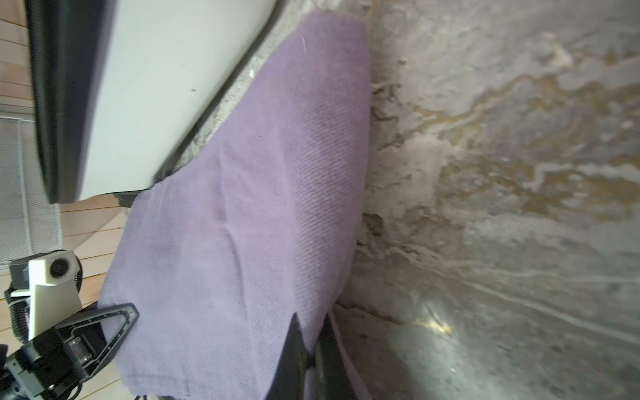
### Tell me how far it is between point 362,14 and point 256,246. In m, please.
I get 0.132 metres.

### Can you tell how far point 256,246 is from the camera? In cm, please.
Approximately 14.2 centimetres.

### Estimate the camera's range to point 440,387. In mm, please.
100 millimetres or so.

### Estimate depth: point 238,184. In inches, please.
Point 238,184 sits about 6.2 inches away.

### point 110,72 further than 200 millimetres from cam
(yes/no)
no

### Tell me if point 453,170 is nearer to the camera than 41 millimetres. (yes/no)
no

